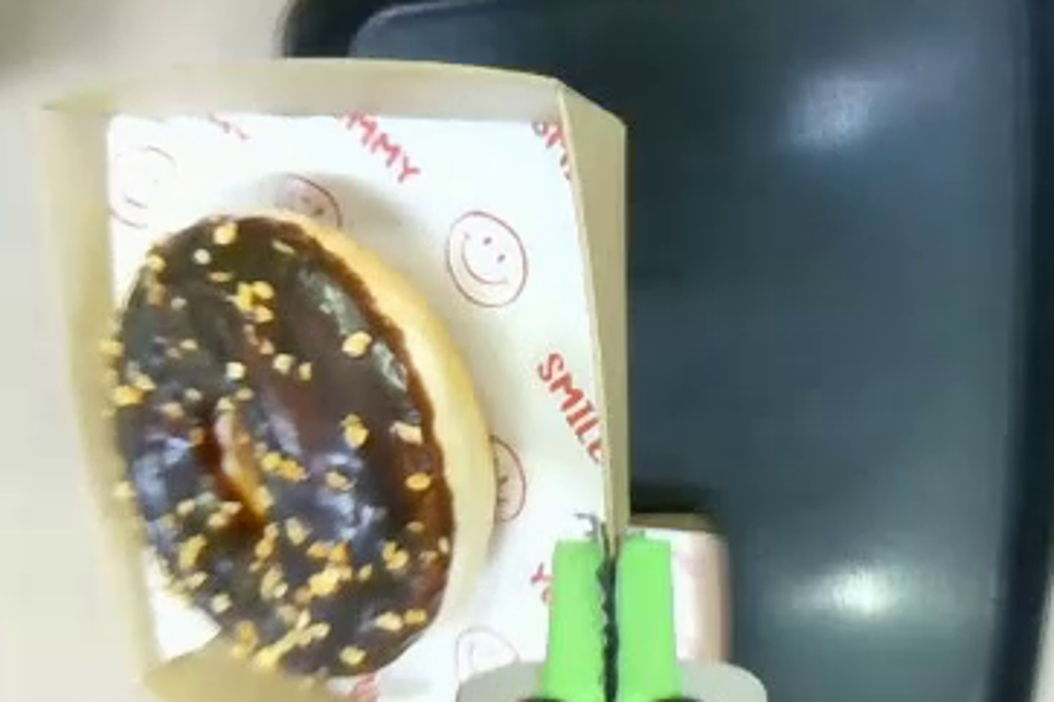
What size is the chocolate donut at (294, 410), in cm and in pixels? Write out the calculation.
Physical size ≈ 8.0 cm
Edges: (185, 230), (408, 644)
Apparent size = √((408 − 185)² + (644 − 230)²) = 470 px
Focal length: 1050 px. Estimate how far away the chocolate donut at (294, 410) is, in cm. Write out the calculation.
Distance from the camera = focal length × physical size ÷ apparent size = 1050 × 8.0 ÷ 470 = 17.9 cm
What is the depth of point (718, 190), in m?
0.386
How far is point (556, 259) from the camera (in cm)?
15.9
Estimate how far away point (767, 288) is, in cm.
39.7
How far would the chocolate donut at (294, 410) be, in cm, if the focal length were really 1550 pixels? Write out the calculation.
Distance from the camera = focal length × physical size ÷ apparent size = 1550 × 8.0 ÷ 470 = 26.4 cm
